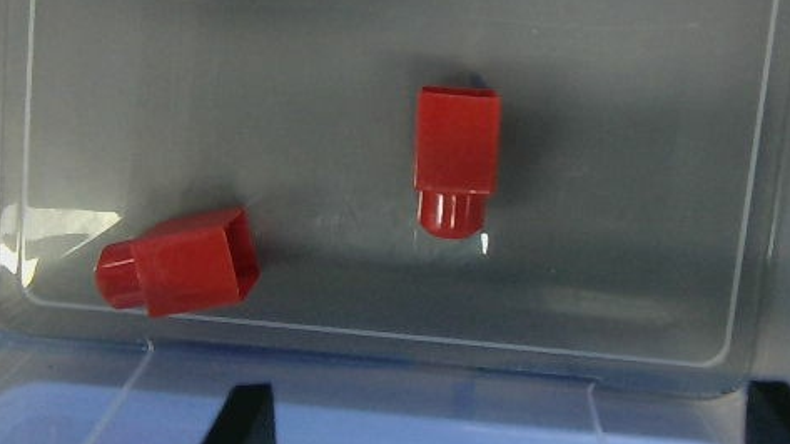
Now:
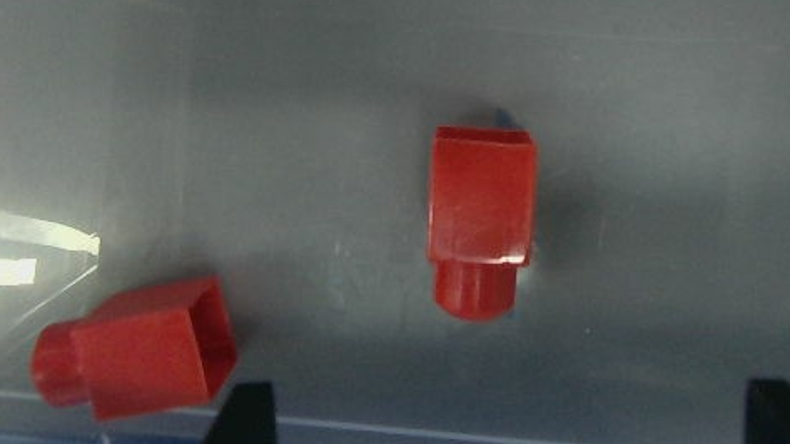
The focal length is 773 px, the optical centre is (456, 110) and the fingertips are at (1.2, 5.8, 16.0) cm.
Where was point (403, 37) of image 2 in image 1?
[394, 14]
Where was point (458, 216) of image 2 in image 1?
[438, 153]
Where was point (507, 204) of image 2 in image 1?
[477, 144]
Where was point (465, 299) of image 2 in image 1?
[443, 220]
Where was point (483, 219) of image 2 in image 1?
[458, 156]
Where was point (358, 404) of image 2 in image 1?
[356, 313]
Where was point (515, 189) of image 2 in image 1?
[484, 133]
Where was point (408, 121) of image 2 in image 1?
[398, 83]
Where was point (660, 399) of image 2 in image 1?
[604, 310]
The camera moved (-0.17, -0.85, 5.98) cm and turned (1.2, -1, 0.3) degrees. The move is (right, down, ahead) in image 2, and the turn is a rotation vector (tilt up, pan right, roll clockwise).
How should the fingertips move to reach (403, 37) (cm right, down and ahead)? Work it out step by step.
Match in image 1: (394, 14)
Lens distortion: small
Corrected for the turn = (394, 14) rotated by (-1.2, 1, -0.3) degrees = (407, 31)
Disparity in y = 31 - 37 = -6 px, too small to triangulate
Depth ≈ 25.4 cm
Right of the camera = (x - centre x) · depth / focal length = (403 - 456) · 25.4 / 773 = -1.7 cm
Down from the camera = (y - centre y) · depth / focal length = (37 - 110) · 25.4 / 773 = -2.4 cm
From the fingertips = (right, down, depth) - fingertips = (-1.7, -2.4, 25.4) - (1.2, 5.8, 16.0) = (-2.9, -8.2, 9.4) cm
Between the fingers? no
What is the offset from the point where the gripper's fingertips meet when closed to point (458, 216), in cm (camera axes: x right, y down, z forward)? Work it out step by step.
Match in image 1: (438, 153)
Lens distortion: small
Corrected for the turn = (438, 153) rotated by (-1.2, 1, -0.3) degrees = (452, 169)
Disparity in y = 169 - 216 = -47 px
Pixels from centre = 169 - 110 = 59 px
Depth = (focal length · move down - pixels from centre · move ahead) / disparity = (773 · (-0.85) - 59 · 5.98) / (-47) = (-657.05 - 352.82) / (-47) = -1009.87 / (-47) = 21.5 cm
Right of the camera = (x - centre x) · depth / focal length = (458 - 456) · 21.5 / 773 = 0.1 cm
Down from the camera = (y - centre y) · depth / focal length = (216 - 110) · 21.5 / 773 = 2.9 cm
From the fingertips = (right, down, depth) - fingertips = (0.1, 2.9, 21.5) - (1.2, 5.8, 16.0) = (-1.1, -2.9, 5.5) cm
Between the fingers? no
